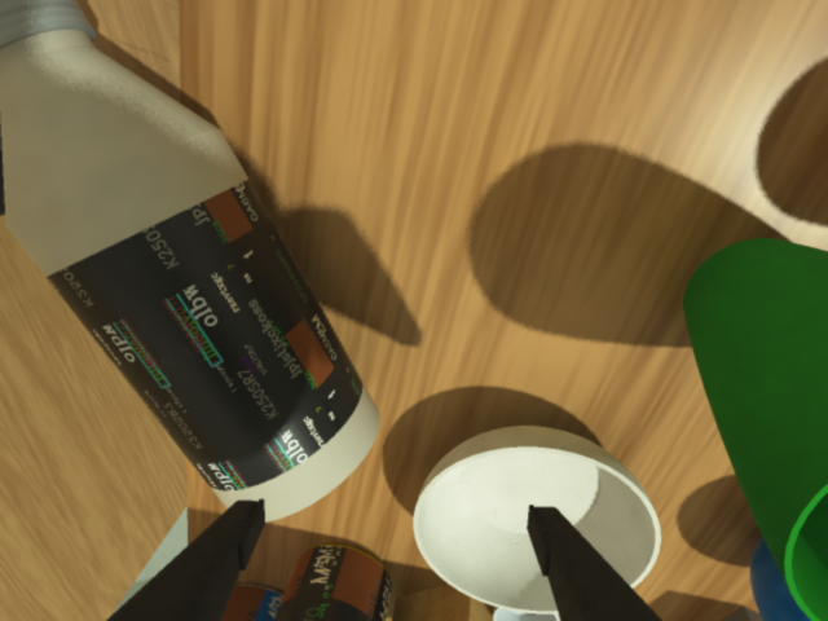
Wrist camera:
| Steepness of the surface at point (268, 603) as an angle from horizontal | 90 degrees |
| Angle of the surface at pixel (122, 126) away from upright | 31 degrees |
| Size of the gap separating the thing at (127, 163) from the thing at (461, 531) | 3 cm |
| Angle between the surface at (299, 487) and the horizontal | 27 degrees |
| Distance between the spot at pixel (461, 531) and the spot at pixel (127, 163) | 20 cm |
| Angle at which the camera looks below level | 61 degrees |
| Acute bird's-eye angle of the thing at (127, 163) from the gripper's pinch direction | 64 degrees |
